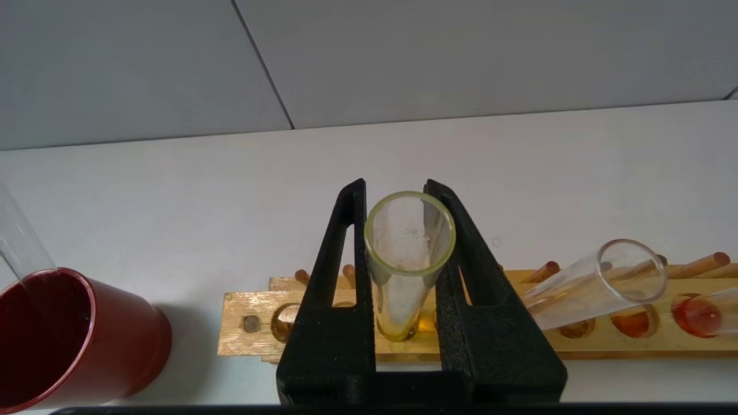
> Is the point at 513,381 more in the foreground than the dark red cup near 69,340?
yes
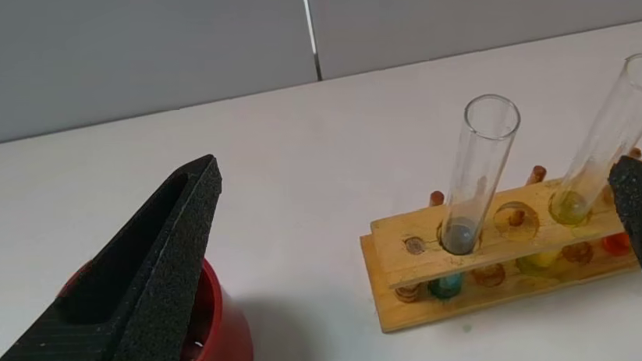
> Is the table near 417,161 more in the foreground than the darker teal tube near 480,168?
no
